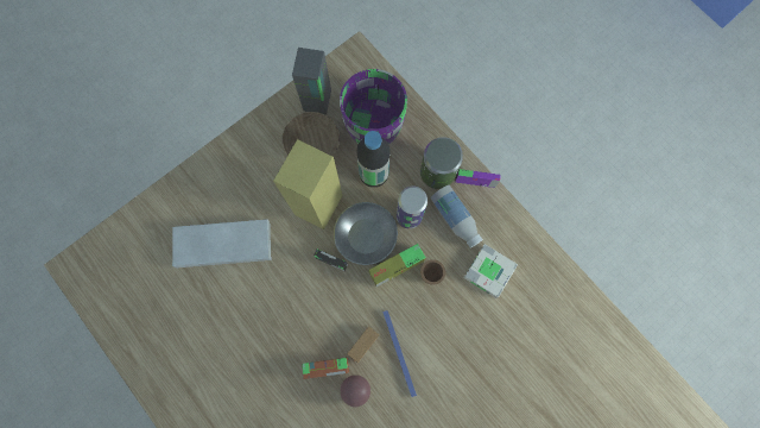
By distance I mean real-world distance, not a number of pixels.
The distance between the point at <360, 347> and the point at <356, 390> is 3.2 inches.
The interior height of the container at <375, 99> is 4.3 inches.
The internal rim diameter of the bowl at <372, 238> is 4.8 inches.
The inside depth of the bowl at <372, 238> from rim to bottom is 1.1 inches.
